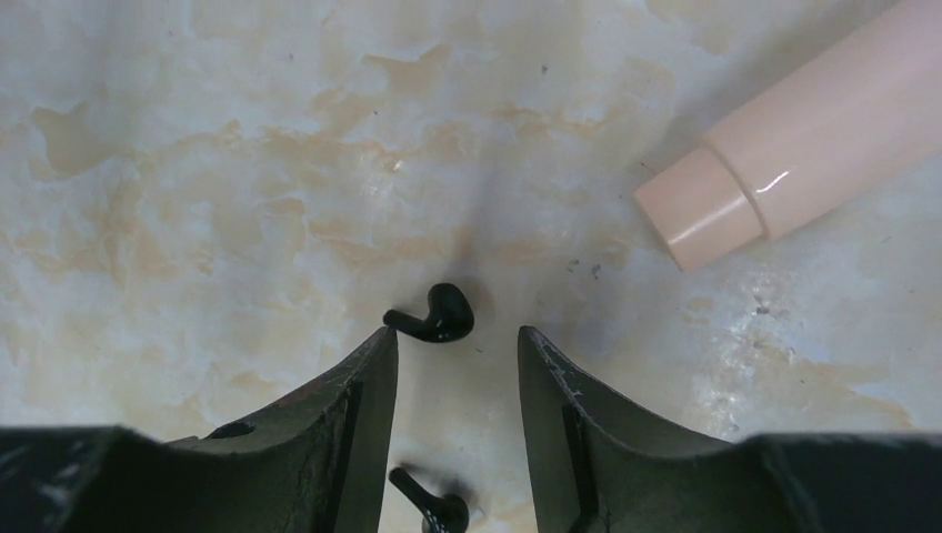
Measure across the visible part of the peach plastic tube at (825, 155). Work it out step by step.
Real size ≈ 3.0 cm
Endpoints: (777, 83), (852, 196)
Size in pixels = √((852 - 777)² + (196 - 83)²) = 136 px
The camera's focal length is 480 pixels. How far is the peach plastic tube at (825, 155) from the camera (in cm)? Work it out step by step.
Depth = focal length · real size / size in pixels = 480 · 3.0 / 136 = 10.6 cm
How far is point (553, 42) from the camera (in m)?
0.14
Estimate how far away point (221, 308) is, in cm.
18.3
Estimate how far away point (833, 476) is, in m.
0.03
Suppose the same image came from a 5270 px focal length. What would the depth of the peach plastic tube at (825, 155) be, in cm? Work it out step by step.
Depth = focal length · real size / size in pixels = 5270 · 3.0 / 136 = 116.2 cm
